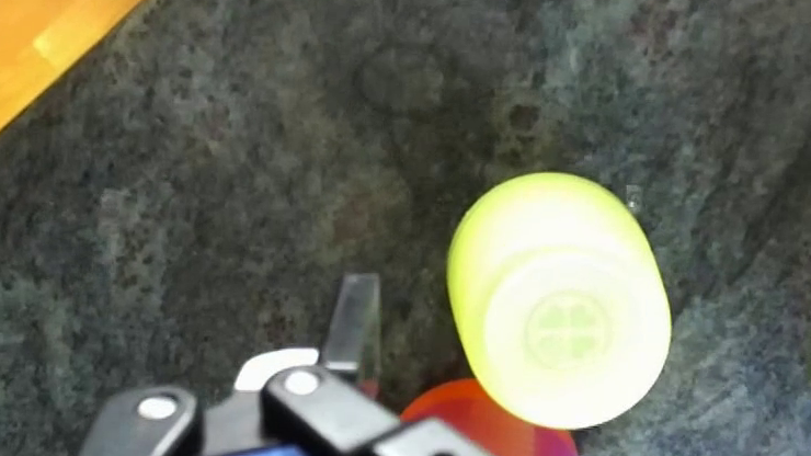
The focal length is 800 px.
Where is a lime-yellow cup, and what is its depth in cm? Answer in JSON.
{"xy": [559, 300], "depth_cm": 21.8}
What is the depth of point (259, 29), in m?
0.297
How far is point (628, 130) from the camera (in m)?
0.293
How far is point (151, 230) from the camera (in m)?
0.310
